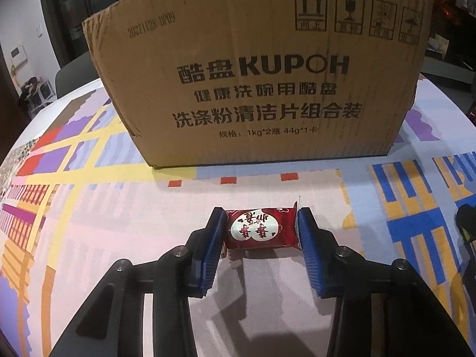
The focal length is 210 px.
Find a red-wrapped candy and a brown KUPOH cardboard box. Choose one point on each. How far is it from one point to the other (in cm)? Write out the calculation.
Red-wrapped candy: at (264, 226), depth ~ 10.6 cm
Brown KUPOH cardboard box: at (270, 60), depth ~ 10.6 cm
Difference in the image plane ~ 9.1 cm
Depth difference = 10.6 - 10.6 = 0.0 cm
Straight-line distance = sqrt(difference in the image plane**2 + depth difference**2) = sqrt(9.1**2 + 0.0**2) = 9.1 cm
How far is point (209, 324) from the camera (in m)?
0.094
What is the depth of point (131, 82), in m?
0.112
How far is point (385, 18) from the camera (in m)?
0.079
